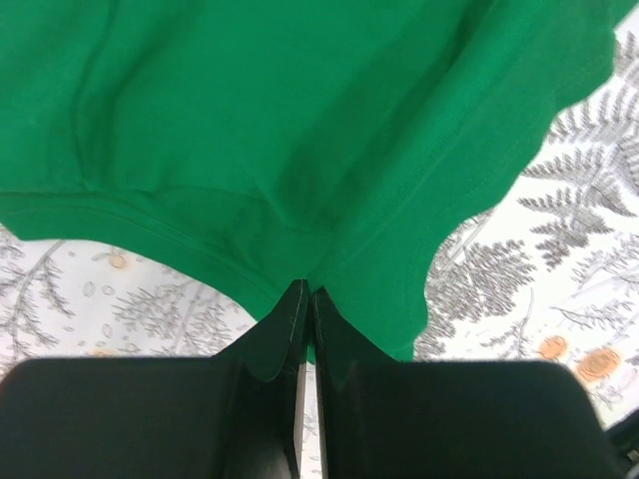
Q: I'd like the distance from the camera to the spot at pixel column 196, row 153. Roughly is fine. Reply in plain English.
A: Roughly 19 centimeters.
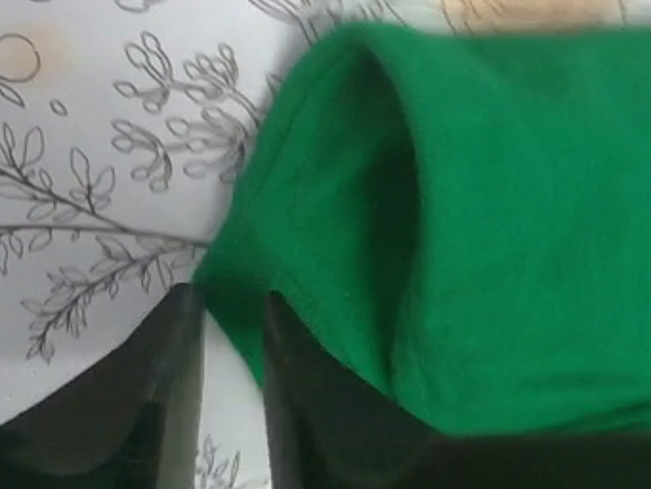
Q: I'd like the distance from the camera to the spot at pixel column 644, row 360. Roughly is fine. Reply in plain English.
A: Roughly 15 centimeters.
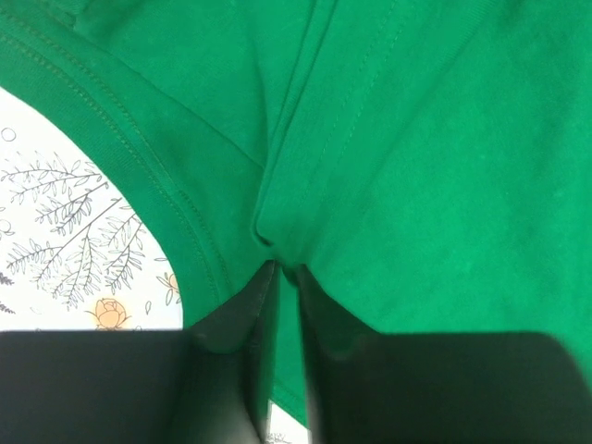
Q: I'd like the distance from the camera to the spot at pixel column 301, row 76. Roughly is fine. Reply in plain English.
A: Roughly 13 centimeters.
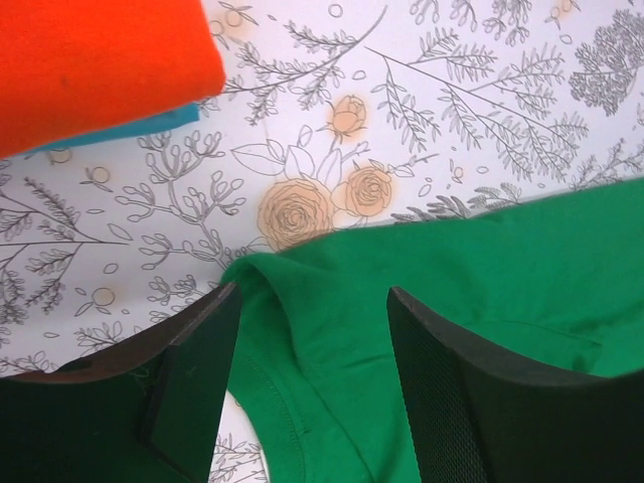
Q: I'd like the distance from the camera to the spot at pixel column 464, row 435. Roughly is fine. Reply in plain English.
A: Roughly 7 centimeters.
